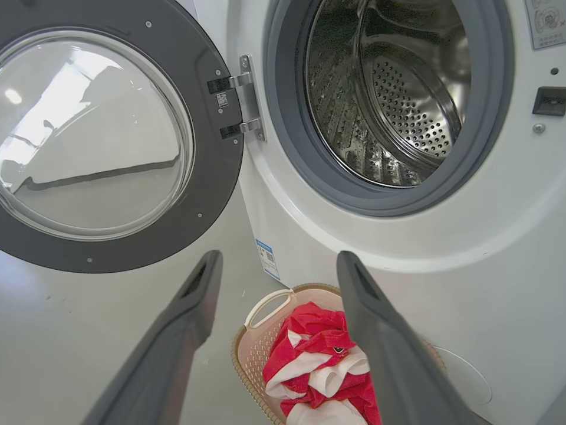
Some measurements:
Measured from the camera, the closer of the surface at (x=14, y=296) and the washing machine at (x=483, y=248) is the washing machine at (x=483, y=248).
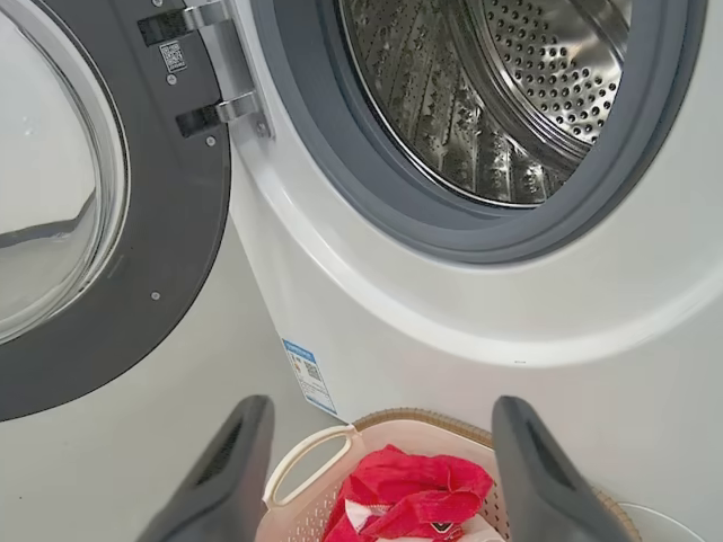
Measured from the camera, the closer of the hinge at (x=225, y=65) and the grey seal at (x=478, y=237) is the grey seal.
